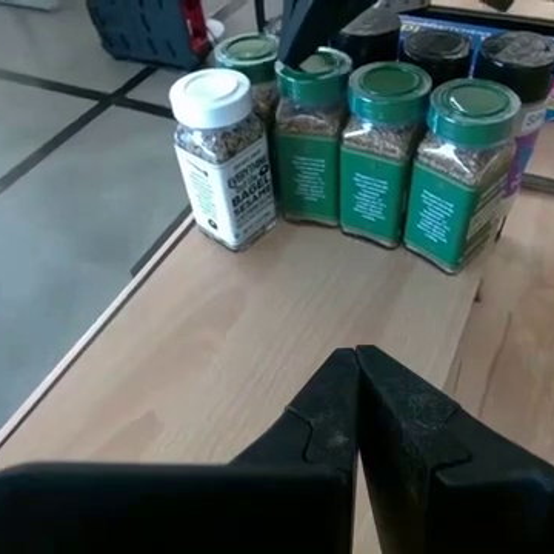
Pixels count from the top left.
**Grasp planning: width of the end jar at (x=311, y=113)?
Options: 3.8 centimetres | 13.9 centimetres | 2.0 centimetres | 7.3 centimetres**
3.8 centimetres

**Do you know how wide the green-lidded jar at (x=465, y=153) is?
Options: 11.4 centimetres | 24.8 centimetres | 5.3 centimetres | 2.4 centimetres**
5.3 centimetres

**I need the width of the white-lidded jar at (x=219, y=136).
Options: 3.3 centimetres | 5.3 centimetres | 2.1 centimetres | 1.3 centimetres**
5.3 centimetres

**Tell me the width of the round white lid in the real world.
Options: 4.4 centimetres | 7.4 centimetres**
4.4 centimetres

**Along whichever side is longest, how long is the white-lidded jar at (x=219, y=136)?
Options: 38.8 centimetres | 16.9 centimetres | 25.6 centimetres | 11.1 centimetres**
11.1 centimetres

